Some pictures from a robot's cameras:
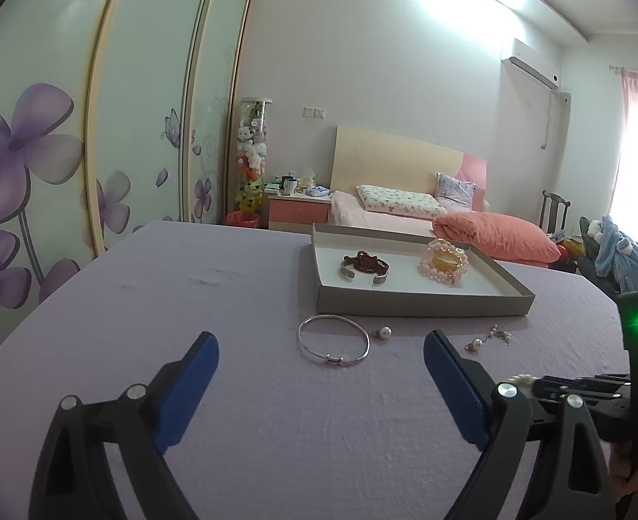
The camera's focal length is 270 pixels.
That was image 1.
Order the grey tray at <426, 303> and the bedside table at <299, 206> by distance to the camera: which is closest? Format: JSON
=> {"estimate": "grey tray"}
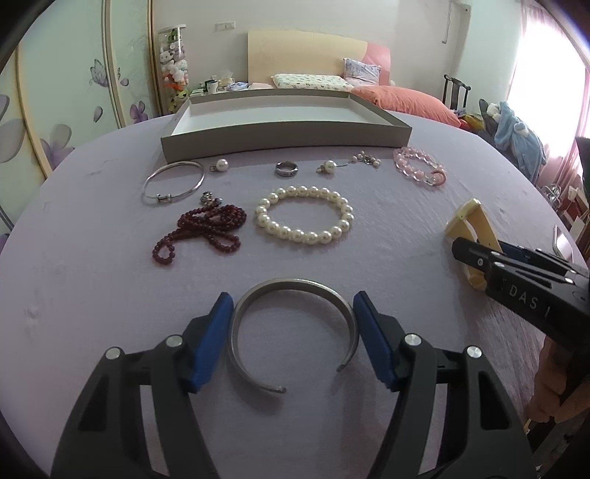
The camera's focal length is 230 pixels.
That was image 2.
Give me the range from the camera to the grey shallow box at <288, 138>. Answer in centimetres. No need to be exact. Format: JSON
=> {"estimate_cm": 24}
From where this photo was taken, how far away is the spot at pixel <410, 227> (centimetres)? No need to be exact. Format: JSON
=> {"estimate_cm": 18}
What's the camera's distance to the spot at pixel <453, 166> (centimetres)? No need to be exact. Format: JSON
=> {"estimate_cm": 28}
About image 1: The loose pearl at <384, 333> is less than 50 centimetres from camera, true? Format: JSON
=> {"estimate": true}
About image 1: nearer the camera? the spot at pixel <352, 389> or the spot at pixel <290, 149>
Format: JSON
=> {"estimate": "spot at pixel <352, 389>"}
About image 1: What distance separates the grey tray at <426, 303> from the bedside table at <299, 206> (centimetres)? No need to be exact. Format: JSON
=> {"estimate_cm": 179}
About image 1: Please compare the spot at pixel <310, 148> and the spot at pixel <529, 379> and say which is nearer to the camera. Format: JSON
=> {"estimate": "spot at pixel <529, 379>"}
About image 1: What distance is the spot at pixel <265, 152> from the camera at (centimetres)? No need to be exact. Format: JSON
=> {"estimate_cm": 201}
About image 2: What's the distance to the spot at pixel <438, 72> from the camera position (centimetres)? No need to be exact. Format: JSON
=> {"estimate_cm": 187}
